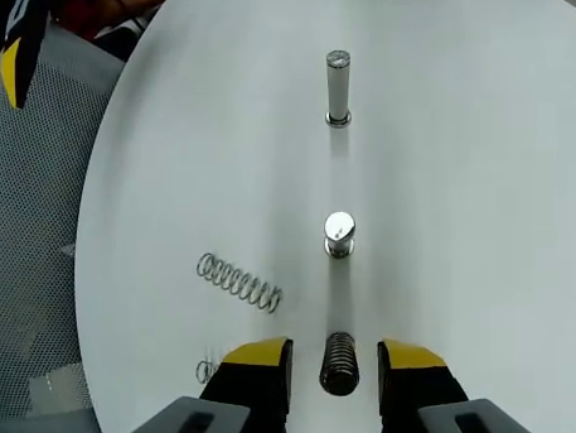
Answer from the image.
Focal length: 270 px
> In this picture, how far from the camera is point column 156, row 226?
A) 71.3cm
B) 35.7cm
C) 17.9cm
C
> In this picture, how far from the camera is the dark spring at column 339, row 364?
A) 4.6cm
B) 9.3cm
B
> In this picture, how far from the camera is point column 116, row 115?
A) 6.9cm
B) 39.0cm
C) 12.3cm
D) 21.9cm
D
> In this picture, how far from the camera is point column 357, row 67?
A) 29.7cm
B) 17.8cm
B
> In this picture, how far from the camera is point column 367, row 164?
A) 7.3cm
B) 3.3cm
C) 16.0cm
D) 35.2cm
C
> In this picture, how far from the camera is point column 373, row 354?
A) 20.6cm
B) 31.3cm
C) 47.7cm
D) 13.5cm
D
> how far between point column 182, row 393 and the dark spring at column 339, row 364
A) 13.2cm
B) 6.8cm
A
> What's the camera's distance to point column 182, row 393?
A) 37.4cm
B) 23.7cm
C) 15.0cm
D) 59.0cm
C
